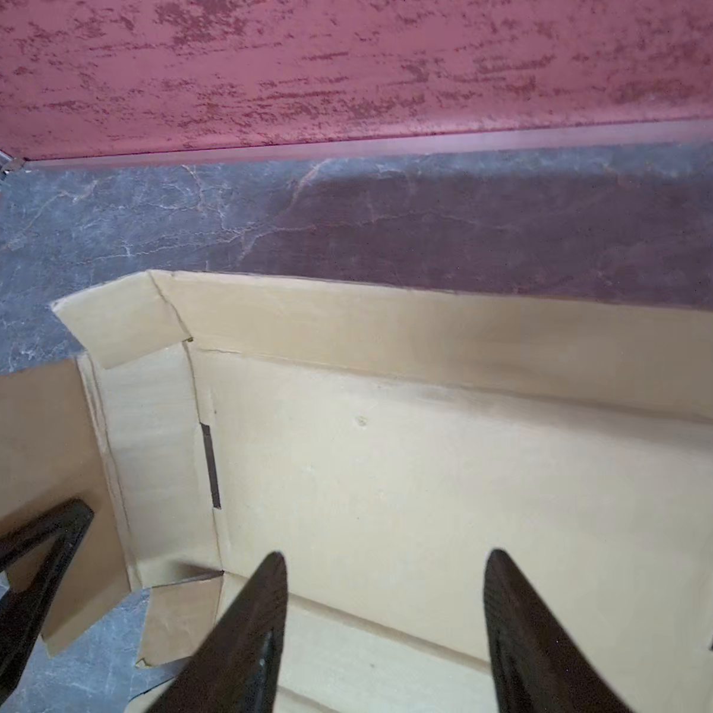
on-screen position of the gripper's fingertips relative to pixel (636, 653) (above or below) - Above.
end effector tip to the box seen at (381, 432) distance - 115 mm.
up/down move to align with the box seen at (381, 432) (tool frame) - Down: 44 mm.
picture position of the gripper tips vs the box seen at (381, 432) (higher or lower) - Lower.
